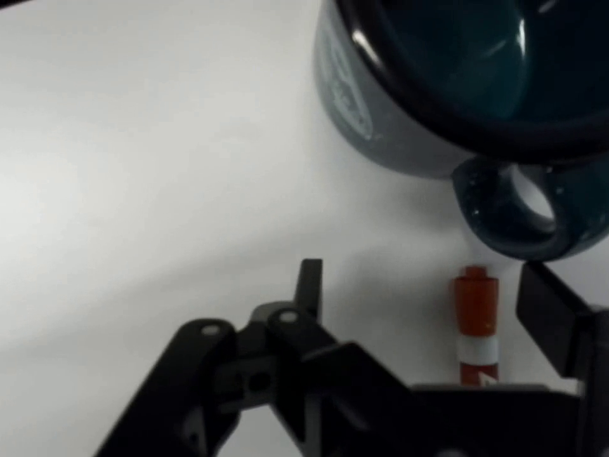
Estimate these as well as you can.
What's the range from the camera to the cup handle near (x=597, y=197)? Answer in a sentence.
The scene depth at the cup handle near (x=597, y=197) is 12.3 centimetres.
How far from the camera would you say pixel (x=449, y=320) is? Tell me briefly.
From the lens, pixel (x=449, y=320) is about 20.4 centimetres away.
distance camera pixel (x=81, y=417)
Answer in a sentence.
Relative to the camera, pixel (x=81, y=417) sits at a depth of 19.5 centimetres.
From the camera, how far is pixel (x=399, y=231)? Tell me briefly.
Pixel (x=399, y=231) has a depth from the camera of 20.1 centimetres.
